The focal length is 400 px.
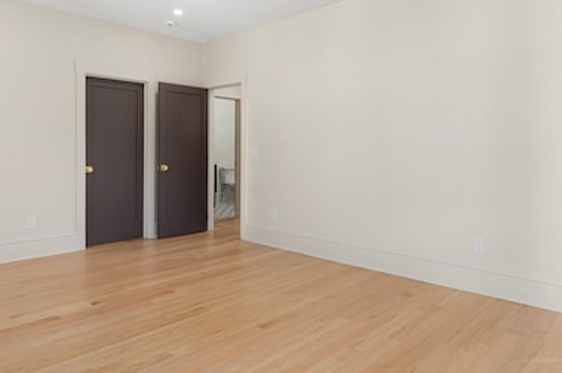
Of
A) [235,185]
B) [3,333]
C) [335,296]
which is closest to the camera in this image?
[3,333]

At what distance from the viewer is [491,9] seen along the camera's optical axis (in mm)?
3134

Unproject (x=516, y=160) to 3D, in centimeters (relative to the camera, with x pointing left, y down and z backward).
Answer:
(-188, -21, -311)

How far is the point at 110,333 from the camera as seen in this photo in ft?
9.03

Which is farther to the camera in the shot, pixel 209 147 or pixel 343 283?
pixel 209 147

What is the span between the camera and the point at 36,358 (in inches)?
96.6

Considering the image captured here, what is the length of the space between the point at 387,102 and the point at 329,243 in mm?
1682

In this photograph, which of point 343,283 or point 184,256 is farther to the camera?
point 184,256

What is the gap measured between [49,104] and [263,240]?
3.06 metres

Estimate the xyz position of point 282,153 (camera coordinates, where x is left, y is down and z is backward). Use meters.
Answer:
(-0.03, -0.44, -5.08)

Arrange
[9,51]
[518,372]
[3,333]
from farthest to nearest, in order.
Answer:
[9,51]
[3,333]
[518,372]

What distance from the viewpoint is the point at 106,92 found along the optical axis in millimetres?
5304

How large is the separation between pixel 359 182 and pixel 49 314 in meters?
2.94

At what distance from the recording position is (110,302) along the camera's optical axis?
3.31 m

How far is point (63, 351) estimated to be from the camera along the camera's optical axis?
99.6 inches

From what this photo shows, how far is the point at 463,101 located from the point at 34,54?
4648mm

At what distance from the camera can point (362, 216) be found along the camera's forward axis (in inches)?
166

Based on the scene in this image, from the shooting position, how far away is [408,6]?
365 centimetres

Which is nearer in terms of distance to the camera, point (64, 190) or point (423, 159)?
point (423, 159)

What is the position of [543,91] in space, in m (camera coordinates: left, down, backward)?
(-2.01, -0.73, -2.92)

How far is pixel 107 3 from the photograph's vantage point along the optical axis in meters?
4.46

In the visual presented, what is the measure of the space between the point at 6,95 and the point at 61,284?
2266 millimetres

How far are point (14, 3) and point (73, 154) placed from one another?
1.78 meters
